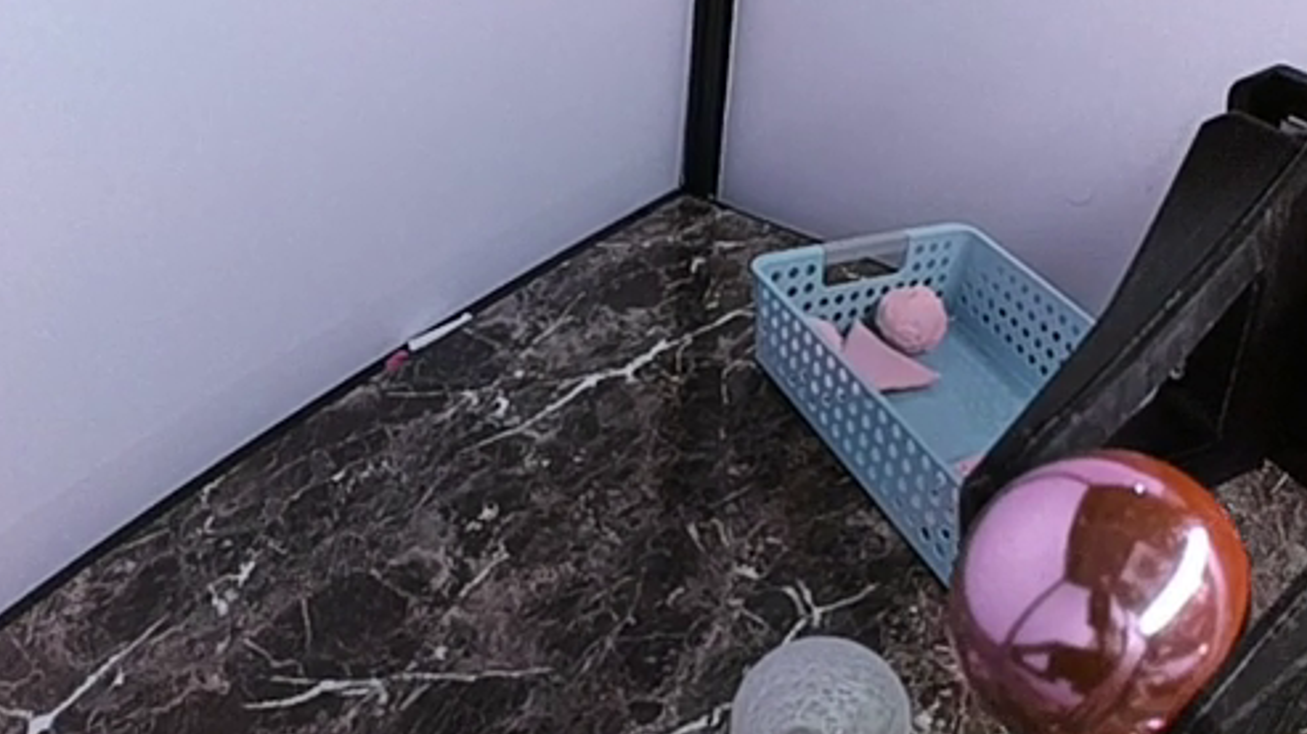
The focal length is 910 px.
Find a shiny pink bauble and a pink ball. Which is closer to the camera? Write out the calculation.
Shiny pink bauble: at (1098, 602), depth ~ 9.1 cm
Pink ball: at (910, 316), depth ~ 70.0 cm
Comparison: 9.1 < 70.0
Closer: shiny pink bauble
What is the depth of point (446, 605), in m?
0.49
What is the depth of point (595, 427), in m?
0.62
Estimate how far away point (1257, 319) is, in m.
0.13
